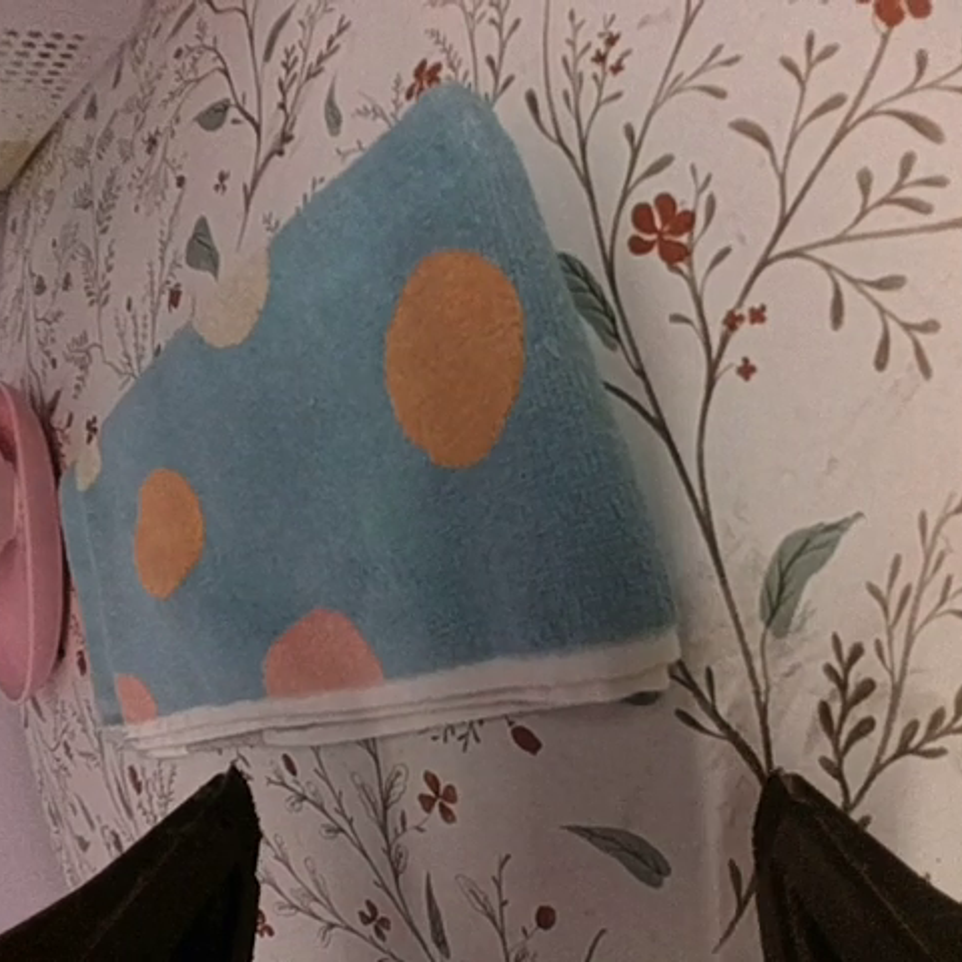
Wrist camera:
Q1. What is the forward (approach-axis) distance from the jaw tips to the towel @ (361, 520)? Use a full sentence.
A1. The forward distance from the fingertips along the gripper's pointing direction to the towel @ (361, 520) is 75 millimetres.

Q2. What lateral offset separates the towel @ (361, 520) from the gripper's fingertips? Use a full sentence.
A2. Measured left/right from the fingertips, the towel @ (361, 520) sits 34 millimetres to the left.

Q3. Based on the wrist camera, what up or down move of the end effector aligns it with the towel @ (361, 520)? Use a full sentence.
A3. The gripper's vertical error to the towel @ (361, 520), expressed in its own frame, is 9 millimetres up.

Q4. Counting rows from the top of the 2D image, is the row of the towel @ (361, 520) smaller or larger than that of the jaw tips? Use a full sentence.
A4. The row number is smaller for the towel @ (361, 520).

